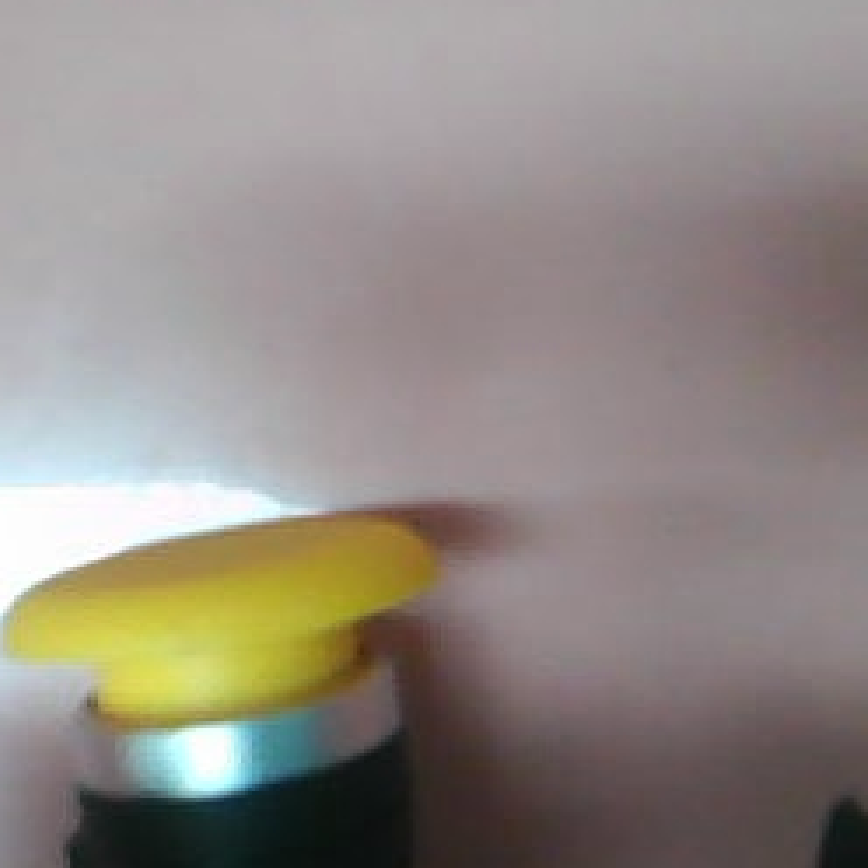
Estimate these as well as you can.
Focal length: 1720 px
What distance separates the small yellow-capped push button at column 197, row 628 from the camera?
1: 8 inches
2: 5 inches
2
